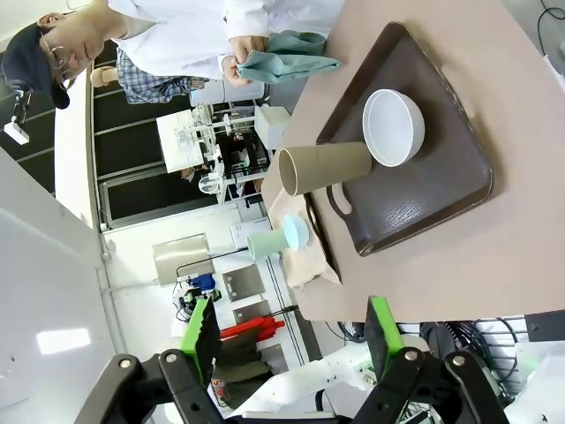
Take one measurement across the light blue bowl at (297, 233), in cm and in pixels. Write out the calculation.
True size ≈ 9.4 cm
Opposite edges: (291, 215), (301, 246)
Size in pixels = √((301 - 291)² + (246 - 215)²) = 33 px
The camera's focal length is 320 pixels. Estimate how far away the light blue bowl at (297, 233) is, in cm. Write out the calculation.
Distance = focal length · true size / size in pixels = 320 · 9.4 / 33 = 91.2 cm
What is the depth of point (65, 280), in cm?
270.9
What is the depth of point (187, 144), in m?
3.242
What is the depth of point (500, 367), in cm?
52.1
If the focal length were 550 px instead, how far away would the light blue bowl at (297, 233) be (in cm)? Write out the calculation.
Distance = focal length · true size / size in pixels = 550 · 9.4 / 33 = 156.7 cm
